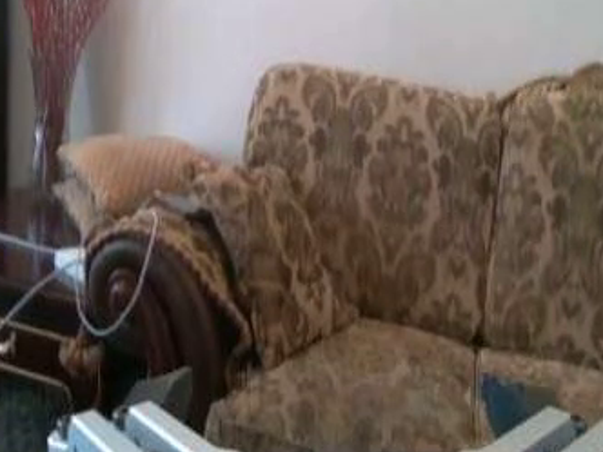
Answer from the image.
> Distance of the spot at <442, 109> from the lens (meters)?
1.67 m
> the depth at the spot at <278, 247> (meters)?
1.40 m
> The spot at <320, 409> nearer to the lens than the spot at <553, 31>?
Yes
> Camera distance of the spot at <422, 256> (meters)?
1.65 m
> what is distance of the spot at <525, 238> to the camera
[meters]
1.60 m
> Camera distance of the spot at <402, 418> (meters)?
1.19 m
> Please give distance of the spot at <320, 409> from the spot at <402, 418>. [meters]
0.16 m
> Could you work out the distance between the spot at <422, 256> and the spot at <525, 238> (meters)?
0.28 m
